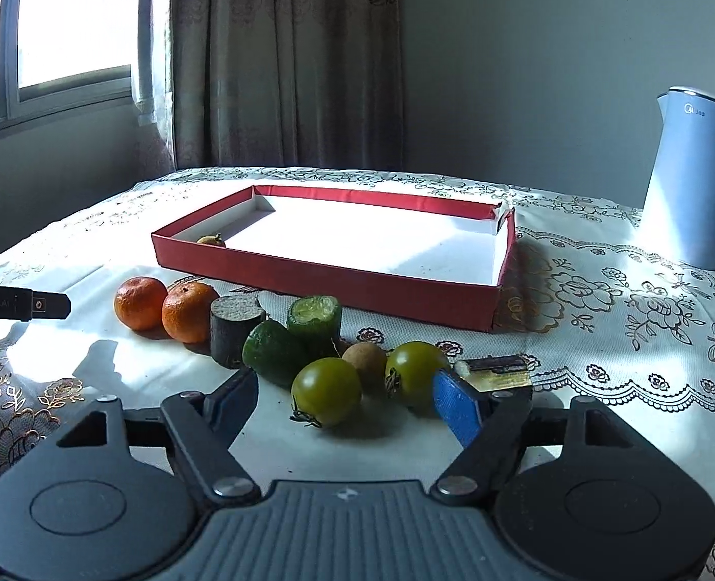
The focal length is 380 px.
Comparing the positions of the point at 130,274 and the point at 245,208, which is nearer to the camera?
the point at 130,274

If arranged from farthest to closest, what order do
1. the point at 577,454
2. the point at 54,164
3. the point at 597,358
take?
the point at 54,164, the point at 597,358, the point at 577,454

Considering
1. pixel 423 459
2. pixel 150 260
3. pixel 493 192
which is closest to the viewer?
pixel 423 459

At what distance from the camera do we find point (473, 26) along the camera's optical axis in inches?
39.39

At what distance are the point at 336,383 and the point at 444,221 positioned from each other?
0.28m

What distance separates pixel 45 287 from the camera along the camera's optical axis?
30.5 cm

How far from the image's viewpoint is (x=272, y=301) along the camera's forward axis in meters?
0.29

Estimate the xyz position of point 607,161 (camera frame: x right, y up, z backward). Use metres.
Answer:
(0.758, 0.384, -0.925)

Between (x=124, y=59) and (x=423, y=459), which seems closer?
(x=423, y=459)

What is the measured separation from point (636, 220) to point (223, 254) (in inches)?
23.57

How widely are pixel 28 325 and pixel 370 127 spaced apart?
4.024 ft

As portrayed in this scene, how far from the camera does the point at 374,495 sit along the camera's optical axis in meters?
0.06

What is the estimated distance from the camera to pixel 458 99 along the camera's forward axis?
1.14 metres

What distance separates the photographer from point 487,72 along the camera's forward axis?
1047mm

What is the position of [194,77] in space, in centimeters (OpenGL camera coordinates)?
(-37.6, 49.4, -72.9)

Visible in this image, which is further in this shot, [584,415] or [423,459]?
[423,459]

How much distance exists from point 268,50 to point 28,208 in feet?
2.42

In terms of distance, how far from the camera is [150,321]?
24.6 centimetres

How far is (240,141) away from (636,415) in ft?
3.09

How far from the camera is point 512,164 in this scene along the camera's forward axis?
1128 millimetres

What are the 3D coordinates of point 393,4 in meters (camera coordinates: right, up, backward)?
(0.140, 1.026, -1.092)

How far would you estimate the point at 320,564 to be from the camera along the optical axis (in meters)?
0.04

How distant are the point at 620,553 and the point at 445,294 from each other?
217 mm
